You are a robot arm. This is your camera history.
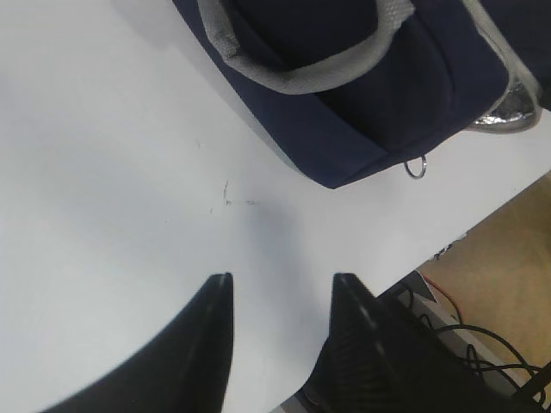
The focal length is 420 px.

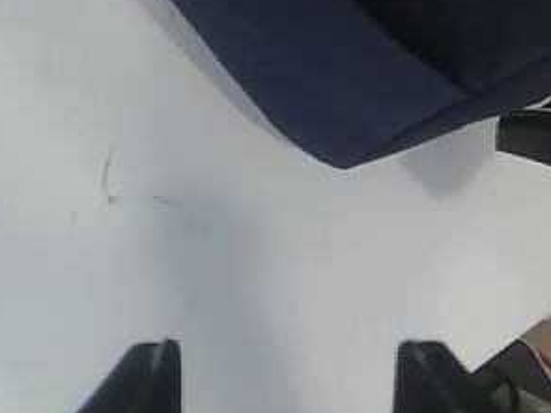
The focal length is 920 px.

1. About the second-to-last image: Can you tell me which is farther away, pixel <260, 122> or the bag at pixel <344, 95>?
pixel <260, 122>
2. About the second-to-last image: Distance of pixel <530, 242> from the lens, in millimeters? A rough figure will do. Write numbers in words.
one thousand three hundred forty-one millimetres
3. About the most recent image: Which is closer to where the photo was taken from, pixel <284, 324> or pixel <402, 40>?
pixel <402, 40>
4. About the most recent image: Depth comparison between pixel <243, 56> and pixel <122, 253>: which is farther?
pixel <122, 253>
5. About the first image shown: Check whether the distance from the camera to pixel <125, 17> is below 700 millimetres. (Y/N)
Y
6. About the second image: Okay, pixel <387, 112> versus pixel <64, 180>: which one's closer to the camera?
pixel <387, 112>
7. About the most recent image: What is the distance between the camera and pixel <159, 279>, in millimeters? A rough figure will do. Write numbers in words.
three hundred seventy-two millimetres
